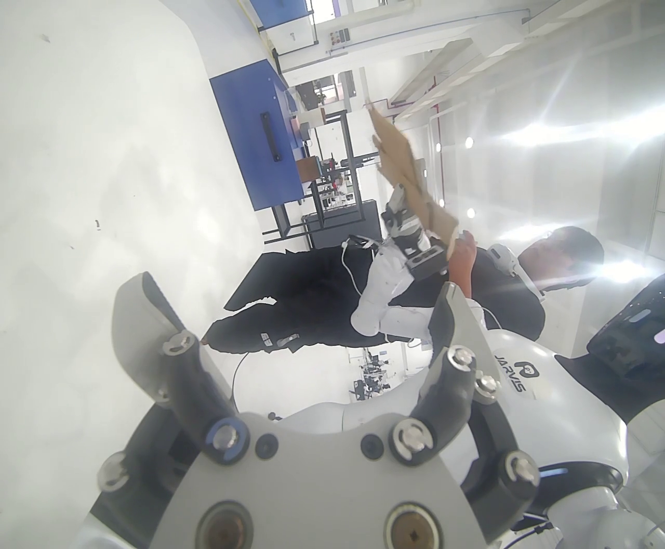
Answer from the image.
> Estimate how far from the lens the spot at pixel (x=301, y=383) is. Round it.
~3.1 meters
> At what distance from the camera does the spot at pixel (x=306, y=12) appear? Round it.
~4.1 meters
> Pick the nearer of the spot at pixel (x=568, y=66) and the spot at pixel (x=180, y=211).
The spot at pixel (x=180, y=211)
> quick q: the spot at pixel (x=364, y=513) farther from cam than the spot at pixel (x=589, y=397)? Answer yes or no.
No
